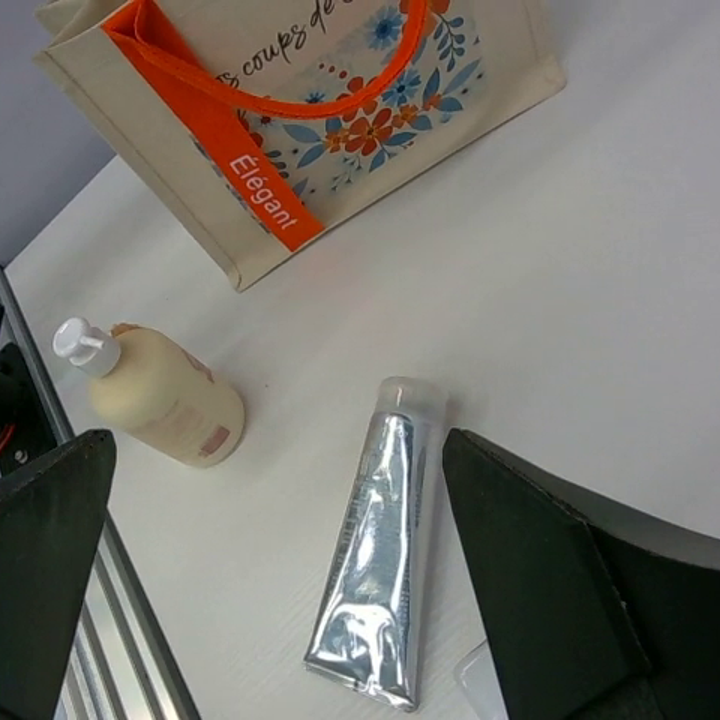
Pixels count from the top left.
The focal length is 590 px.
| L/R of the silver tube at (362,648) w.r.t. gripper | Right |
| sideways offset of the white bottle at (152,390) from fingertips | 8.9 cm to the left |
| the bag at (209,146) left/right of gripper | Left |
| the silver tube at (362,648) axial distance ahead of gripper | 1.7 cm |
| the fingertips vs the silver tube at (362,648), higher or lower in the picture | Higher |
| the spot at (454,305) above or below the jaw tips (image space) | Above |
